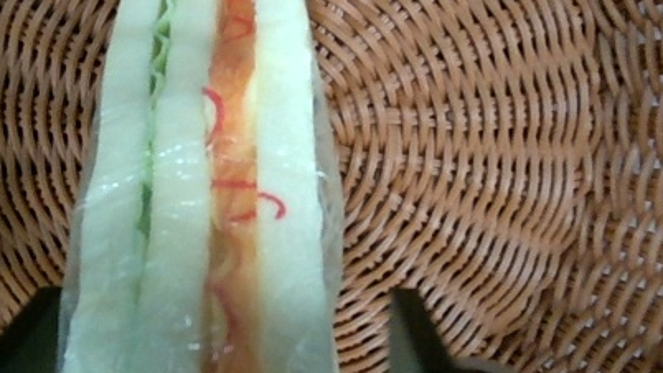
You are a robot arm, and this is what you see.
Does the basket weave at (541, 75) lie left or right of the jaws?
Right.

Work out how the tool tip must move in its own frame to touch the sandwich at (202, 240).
0.1 in left, 1.2 in up, 1.4 in back.

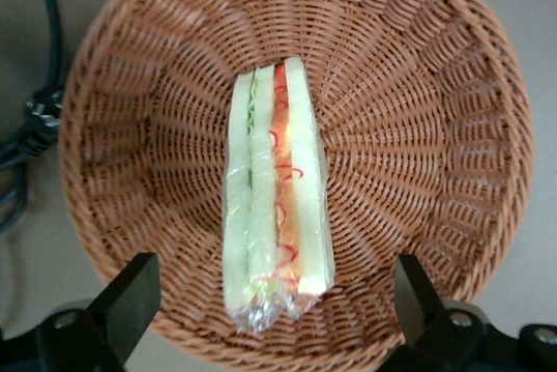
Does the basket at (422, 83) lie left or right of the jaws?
Right.

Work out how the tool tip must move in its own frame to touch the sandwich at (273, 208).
0.2 in left, 0.3 in up, 1.6 in forward.

